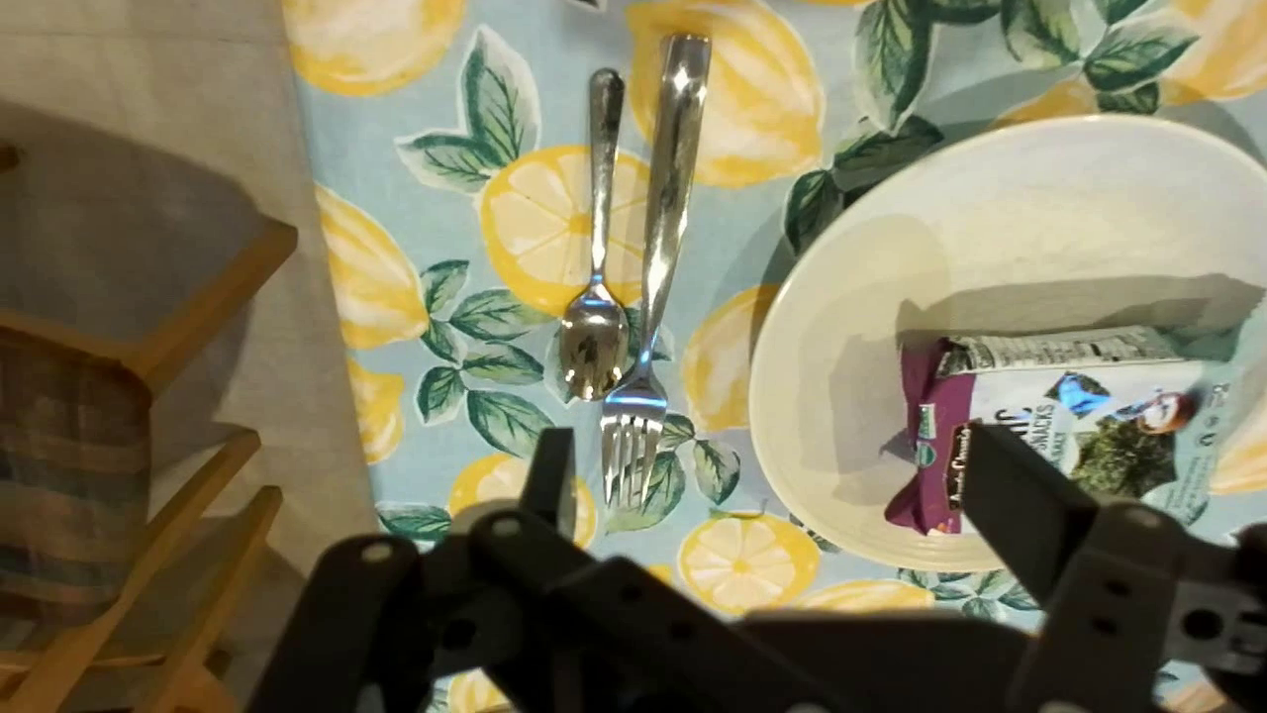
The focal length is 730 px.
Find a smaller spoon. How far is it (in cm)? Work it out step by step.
Position in the image: (596, 323)
Edges: (593, 73), (593, 399)
Size in the image = 399 - 73 = 326 px
Real size ≈ 13.6 cm
Depth = focal length * real size / size in the image = 730 * 13.6 / 326 = 30.5 cm
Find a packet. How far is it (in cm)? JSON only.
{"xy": [1115, 404], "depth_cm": 27.5}
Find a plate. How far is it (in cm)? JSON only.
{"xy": [1071, 224], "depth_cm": 28.0}
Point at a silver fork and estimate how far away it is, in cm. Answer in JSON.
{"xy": [635, 404], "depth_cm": 32.8}
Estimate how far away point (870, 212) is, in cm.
26.3
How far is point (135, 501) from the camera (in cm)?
80.1
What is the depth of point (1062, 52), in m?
0.26
